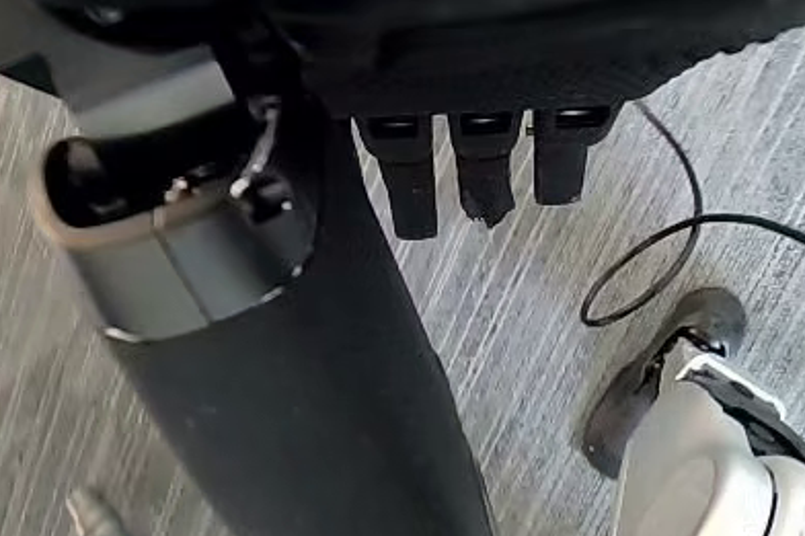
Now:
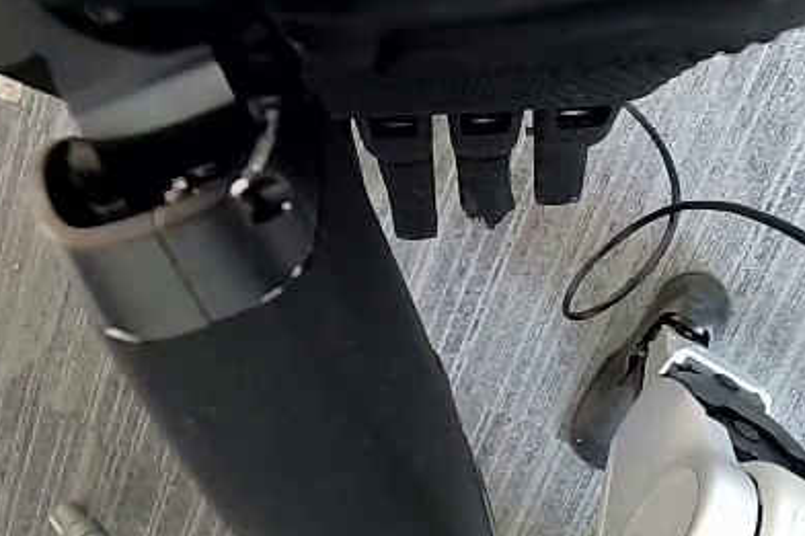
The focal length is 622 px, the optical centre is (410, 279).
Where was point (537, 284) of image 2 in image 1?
[555, 292]
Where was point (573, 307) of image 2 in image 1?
[591, 314]
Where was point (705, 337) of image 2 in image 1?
[721, 351]
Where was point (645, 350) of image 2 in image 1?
[661, 361]
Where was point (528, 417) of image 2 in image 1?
[541, 424]
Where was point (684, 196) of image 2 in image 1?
[706, 210]
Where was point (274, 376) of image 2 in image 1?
on the gripper
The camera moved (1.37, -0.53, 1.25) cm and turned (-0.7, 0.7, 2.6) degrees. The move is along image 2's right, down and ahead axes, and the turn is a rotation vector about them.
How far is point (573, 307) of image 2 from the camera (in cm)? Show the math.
Match in image 1: (591, 314)
Lens distortion: small
Corrected for the turn = (591, 314) rotated by (0.7, -0.7, -2.6) degrees = (584, 298)
Shift in x = 584 − 573 = 11 px
Pixels from centre = 584 − 410 = 174 px
Depth = (focal length × move right − pixels from centre × move ahead) / shift = (622 × 1.37 − 174 × 1.25) / 11 = (852.14 − 217.5) / 11 = 634.64 / 11 = 57.7 cm
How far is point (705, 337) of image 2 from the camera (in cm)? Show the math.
Match in image 1: (721, 351)
Lens distortion: small
Corrected for the turn = (721, 351) rotated by (0.7, -0.7, -2.6) degrees = (714, 329)
Shift in x = 714 − 705 = 9 px, too small to triangulate
Depth ≈ 52.4 cm
